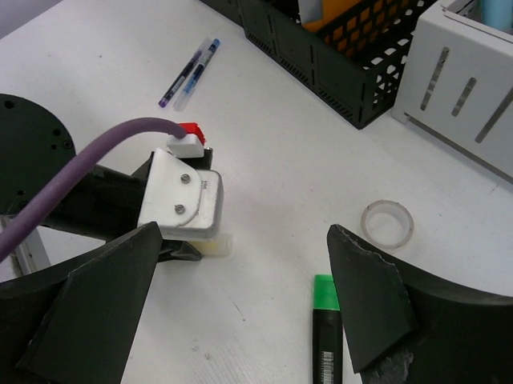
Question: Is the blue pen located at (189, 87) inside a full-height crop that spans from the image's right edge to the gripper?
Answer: no

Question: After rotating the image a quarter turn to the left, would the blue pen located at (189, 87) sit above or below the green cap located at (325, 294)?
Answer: below

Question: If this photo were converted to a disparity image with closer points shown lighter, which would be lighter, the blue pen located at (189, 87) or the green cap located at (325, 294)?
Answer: the green cap

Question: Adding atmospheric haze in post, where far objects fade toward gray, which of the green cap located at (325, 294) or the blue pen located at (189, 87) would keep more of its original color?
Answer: the green cap

